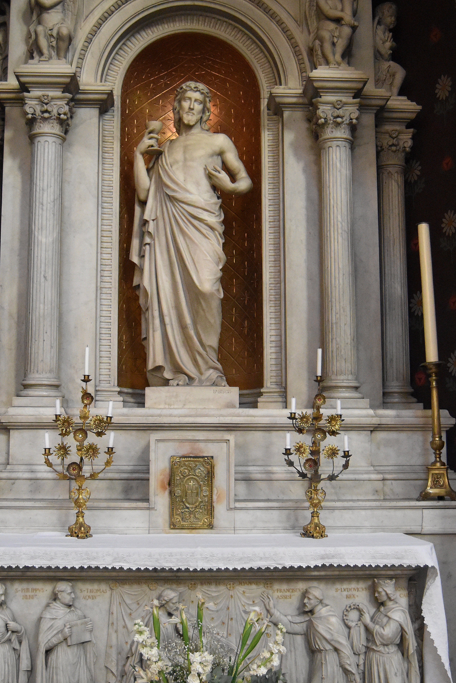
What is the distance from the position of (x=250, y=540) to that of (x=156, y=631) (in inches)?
35.1

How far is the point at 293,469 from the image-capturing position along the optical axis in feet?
18.7

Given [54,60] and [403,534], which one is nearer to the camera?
[403,534]

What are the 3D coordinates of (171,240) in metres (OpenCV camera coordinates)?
(-0.37, -0.67, 6.34)

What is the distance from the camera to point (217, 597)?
15.1 feet

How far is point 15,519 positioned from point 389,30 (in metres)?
4.21

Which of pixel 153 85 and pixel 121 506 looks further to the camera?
pixel 153 85

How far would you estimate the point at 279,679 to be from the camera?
13.7 ft

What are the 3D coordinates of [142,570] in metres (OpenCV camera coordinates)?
(-0.41, 1.08, 4.55)

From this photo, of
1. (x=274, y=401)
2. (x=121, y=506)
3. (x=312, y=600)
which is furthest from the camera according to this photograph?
(x=274, y=401)

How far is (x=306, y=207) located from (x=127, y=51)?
1.70m

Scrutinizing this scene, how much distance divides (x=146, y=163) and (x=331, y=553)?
10.4ft

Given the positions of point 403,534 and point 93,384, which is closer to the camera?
point 403,534

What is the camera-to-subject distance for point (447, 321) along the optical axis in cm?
661

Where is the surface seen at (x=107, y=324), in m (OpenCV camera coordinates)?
(-0.80, -0.11, 6.37)

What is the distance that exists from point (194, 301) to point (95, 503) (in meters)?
1.54

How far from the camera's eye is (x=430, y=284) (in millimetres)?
5656

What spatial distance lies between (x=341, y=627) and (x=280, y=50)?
13.0 feet

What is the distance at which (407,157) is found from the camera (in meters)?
7.09

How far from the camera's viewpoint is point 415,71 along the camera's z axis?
6987mm

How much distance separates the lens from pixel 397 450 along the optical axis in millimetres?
5898

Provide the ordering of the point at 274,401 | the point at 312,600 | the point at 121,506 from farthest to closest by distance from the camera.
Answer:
the point at 274,401, the point at 121,506, the point at 312,600

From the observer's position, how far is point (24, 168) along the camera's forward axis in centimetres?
639
